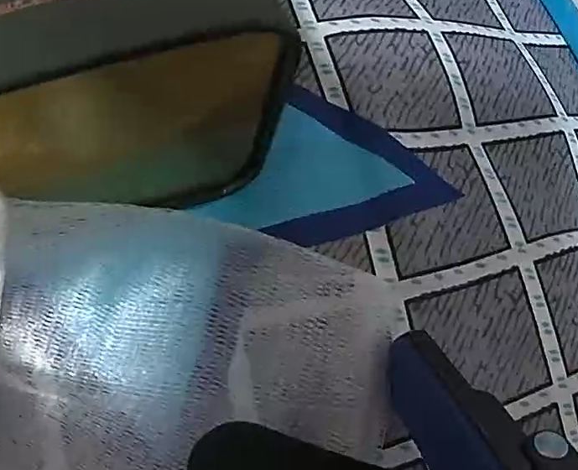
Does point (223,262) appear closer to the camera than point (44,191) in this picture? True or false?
False
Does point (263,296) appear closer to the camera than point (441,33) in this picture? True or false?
True
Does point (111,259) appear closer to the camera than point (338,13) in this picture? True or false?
True
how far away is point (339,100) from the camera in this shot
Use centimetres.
14.0 centimetres
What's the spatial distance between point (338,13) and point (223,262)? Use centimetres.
8.7 centimetres
